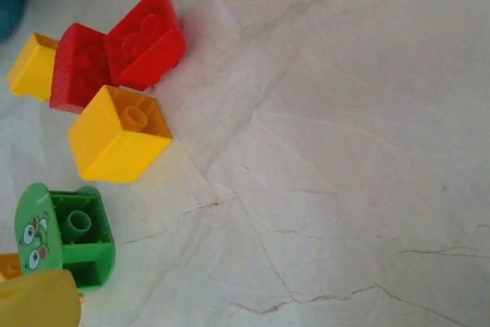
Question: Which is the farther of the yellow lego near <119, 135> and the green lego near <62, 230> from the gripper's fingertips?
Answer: The green lego

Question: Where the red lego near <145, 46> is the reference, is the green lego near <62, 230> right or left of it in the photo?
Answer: Left

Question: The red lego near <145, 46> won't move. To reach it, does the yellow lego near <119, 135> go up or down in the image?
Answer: Up

